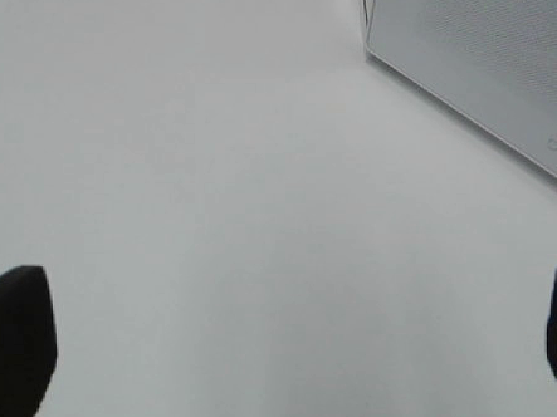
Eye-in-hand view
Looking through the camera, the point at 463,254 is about 40.0 centimetres away.
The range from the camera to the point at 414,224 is 41.3 centimetres.
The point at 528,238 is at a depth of 40.8 centimetres.
